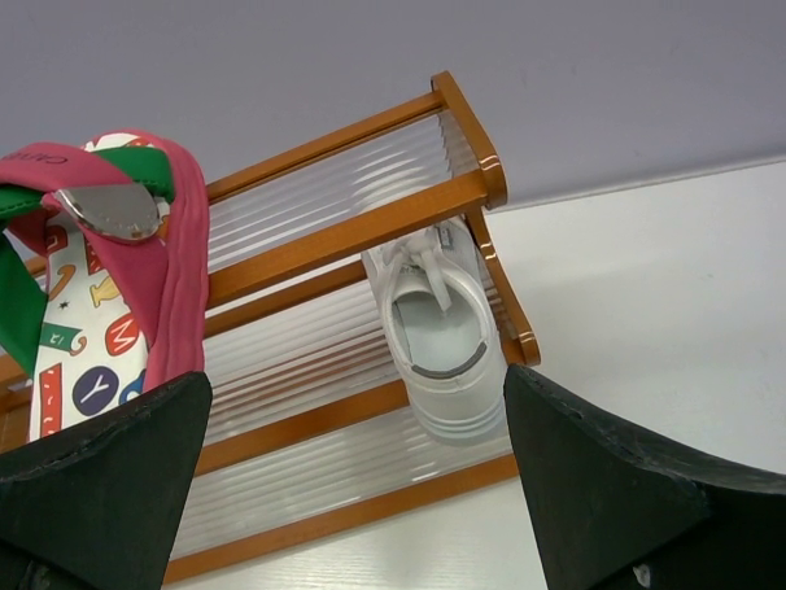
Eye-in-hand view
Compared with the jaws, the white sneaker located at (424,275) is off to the right.
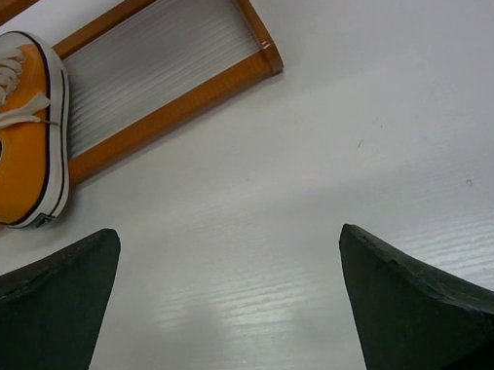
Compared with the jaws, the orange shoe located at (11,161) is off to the left.
